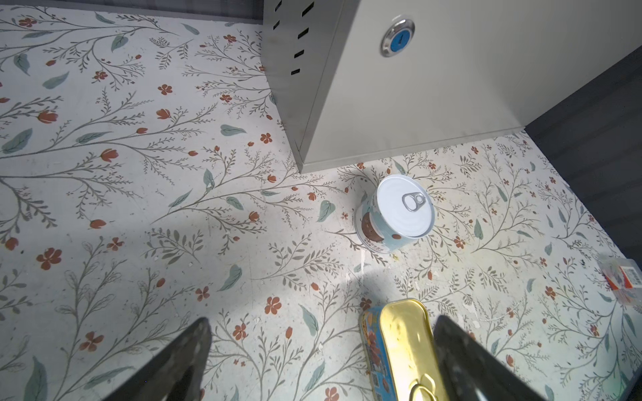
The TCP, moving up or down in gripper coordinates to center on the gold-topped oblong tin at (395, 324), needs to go 103 millimeters down.
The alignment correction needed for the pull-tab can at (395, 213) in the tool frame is 84 millimeters right and 35 millimeters down.
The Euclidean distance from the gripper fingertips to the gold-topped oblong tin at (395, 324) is 146 millimeters.
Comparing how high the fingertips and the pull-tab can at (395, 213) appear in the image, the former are lower.
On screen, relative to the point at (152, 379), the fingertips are higher.
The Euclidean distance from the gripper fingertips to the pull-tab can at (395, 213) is 178 millimeters.
